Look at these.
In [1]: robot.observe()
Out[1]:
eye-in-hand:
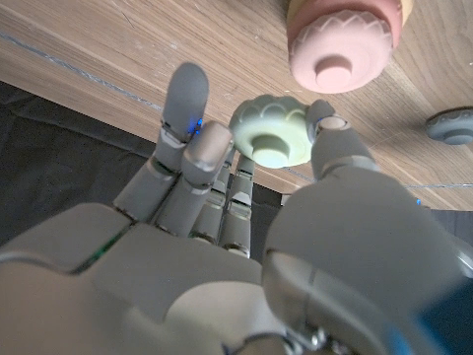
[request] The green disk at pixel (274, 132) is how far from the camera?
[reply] 133 mm.
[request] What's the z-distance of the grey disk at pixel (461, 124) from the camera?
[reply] 288 mm.
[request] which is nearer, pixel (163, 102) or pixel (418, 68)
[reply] Pixel (418, 68).
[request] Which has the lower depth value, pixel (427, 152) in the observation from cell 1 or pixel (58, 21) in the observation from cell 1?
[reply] Pixel (58, 21) in the observation from cell 1.
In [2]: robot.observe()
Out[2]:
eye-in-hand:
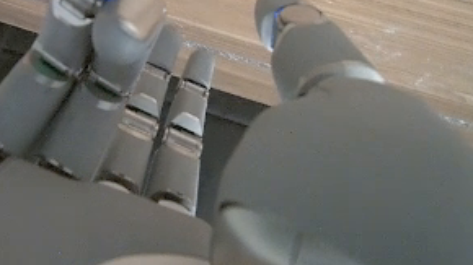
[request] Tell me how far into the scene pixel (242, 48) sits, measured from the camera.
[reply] 479 mm.
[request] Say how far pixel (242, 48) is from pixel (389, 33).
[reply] 178 mm.
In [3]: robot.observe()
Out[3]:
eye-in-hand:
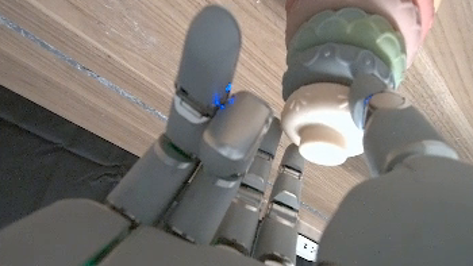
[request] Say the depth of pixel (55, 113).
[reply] 618 mm.
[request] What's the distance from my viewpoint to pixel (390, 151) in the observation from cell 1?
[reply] 420 mm.
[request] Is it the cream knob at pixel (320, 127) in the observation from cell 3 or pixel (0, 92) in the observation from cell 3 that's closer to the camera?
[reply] The cream knob at pixel (320, 127) in the observation from cell 3.
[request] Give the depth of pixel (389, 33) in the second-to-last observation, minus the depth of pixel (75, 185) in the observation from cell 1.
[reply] -207 mm.
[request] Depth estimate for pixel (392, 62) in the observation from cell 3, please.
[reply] 147 mm.
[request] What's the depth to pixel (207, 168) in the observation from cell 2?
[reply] 746 mm.
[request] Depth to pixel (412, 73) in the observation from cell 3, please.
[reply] 244 mm.
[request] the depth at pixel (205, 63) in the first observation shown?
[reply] 303 mm.
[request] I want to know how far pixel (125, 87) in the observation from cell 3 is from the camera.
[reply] 437 mm.
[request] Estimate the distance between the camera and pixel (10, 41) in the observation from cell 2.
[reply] 702 mm.
